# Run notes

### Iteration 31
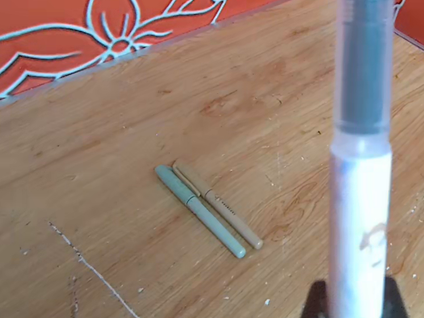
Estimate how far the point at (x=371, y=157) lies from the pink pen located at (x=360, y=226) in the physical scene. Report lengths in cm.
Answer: 1.3cm
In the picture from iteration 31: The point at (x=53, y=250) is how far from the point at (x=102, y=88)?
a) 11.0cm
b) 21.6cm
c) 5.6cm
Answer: b
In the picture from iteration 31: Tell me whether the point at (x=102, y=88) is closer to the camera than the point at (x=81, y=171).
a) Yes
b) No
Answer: b

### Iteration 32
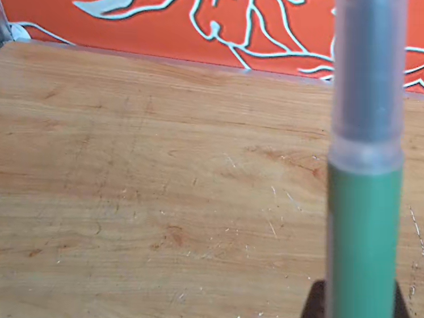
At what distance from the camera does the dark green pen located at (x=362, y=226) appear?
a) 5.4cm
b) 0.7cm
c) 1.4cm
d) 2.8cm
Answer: a
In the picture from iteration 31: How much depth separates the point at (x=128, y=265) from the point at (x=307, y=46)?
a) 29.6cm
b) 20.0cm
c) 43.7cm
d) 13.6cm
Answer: b
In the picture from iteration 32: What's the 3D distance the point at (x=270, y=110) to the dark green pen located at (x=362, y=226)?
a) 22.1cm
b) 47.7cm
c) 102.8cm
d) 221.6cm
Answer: b
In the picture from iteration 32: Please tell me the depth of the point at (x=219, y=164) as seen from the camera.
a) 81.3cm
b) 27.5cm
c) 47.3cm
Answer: c
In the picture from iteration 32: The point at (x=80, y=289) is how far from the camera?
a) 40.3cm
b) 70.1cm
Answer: a
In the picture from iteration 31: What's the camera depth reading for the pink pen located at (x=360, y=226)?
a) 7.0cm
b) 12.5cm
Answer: a
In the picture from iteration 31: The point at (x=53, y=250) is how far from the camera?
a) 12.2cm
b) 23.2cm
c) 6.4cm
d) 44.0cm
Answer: d
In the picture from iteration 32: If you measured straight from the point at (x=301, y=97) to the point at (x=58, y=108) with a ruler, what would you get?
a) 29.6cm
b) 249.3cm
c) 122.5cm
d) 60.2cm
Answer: a
